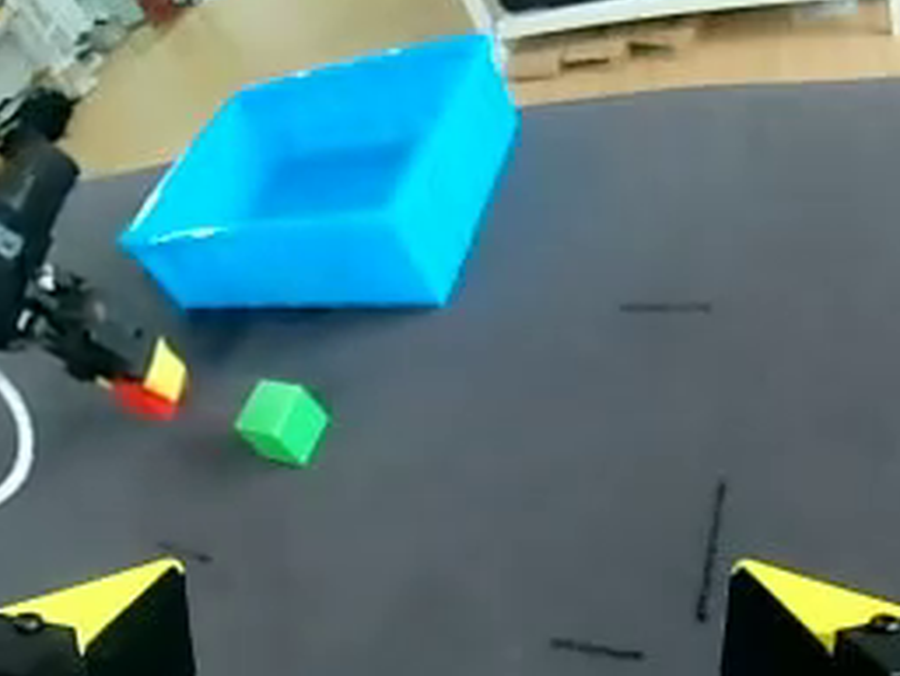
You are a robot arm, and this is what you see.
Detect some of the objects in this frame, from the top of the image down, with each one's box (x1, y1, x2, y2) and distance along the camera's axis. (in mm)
1. blue plastic bin: [119, 35, 518, 308], 522 mm
2. green cube: [235, 382, 329, 466], 355 mm

